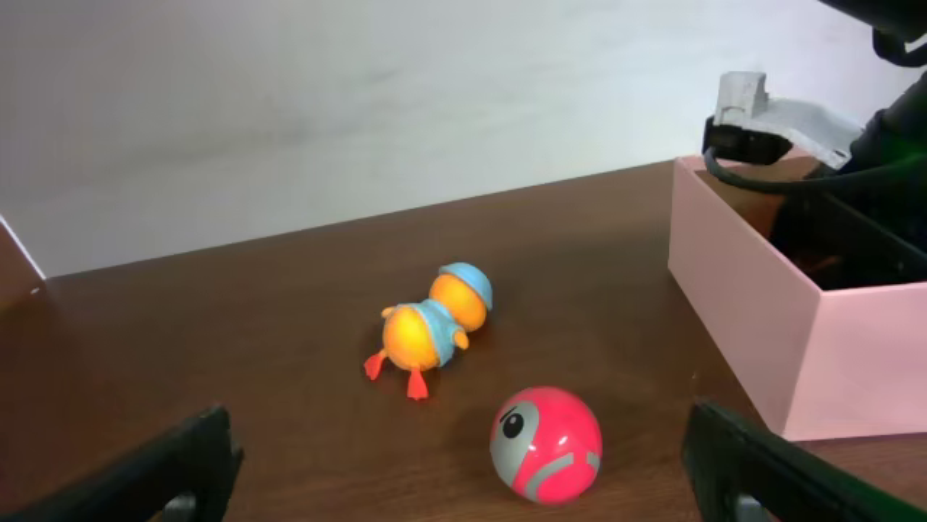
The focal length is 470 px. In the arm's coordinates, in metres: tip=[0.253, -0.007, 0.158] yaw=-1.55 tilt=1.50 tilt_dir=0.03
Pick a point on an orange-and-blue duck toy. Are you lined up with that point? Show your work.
Orange-and-blue duck toy: pixel (426, 326)
Spot straight below the gripper: below the image
Gap right in the image ≈ -0.048 m
Gap up in the image ≈ 0.201 m
Image right, in the arm's axes = (cos(yaw), sin(yaw)) = (cos(-1.55), sin(-1.55)) = (0.021, -1.000)
Image up, in the arm's axes = (-sin(yaw), cos(yaw)) = (1.000, 0.021)
Move = gap right × image right + gap up × image up = -0.048 × (0.021, -1.000) + 0.201 × (1.000, 0.021) = (0.200, 0.052) m
Target = tip + move = (0.253, -0.007) + (0.200, 0.052) = (0.453, 0.045) m
Distance to move = √(0.200² + 0.052²) = 0.207 m
Lined up (within 0.02 m)? 0.207 ≥ 0.02, so no
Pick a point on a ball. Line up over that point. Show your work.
Ball: pixel (545, 440)
Spot straight below the gripper: below the image
Gap right in the image ≈ 0.021 m
Gap up in the image ≈ 0.087 m
Image right, in the arm's axes = (cos(yaw), sin(yaw)) = (cos(-1.55), sin(-1.55)) = (0.021, -1.000)
Image up, in the arm's axes = (-sin(yaw), cos(yaw)) = (1.000, 0.021)
Move = gap right × image right + gap up × image up = 0.021 × (0.021, -1.000) + 0.087 × (1.000, 0.021) = (0.087, -0.019) m
Target = tip + move = (0.253, -0.007) + (0.087, -0.019) = (0.340, -0.026) m
Distance to move = √(0.087² + (-0.019)²) = 0.089 m
Lined up already (within 0.02 m)? 0.089 ≥ 0.02, so no
